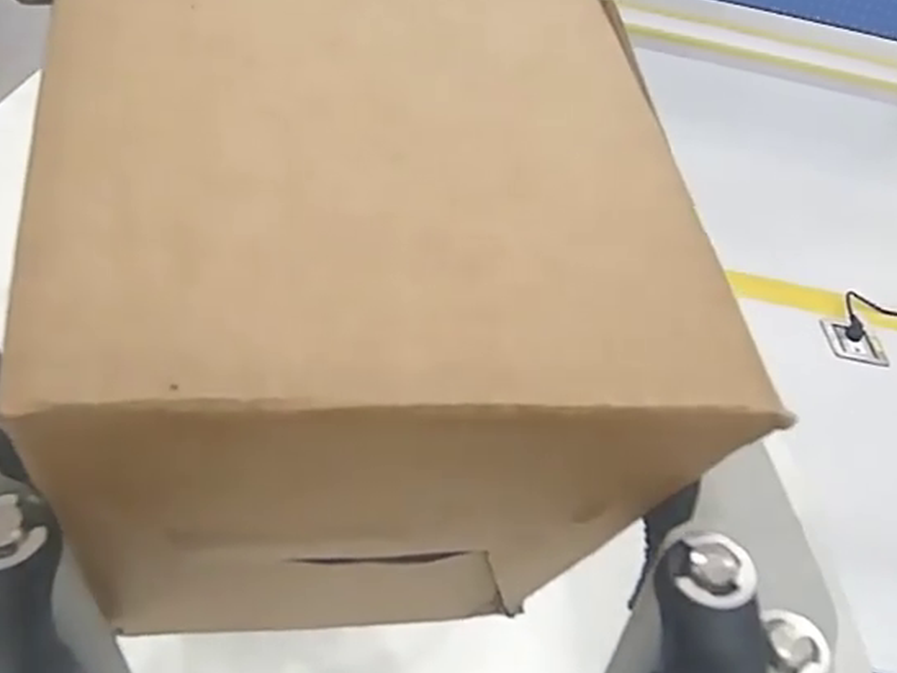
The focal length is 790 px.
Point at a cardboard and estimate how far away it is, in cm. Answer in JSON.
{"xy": [377, 316], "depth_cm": 8.1}
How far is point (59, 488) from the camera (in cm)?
8.4
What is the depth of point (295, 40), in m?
0.10
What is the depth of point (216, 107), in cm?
9.2
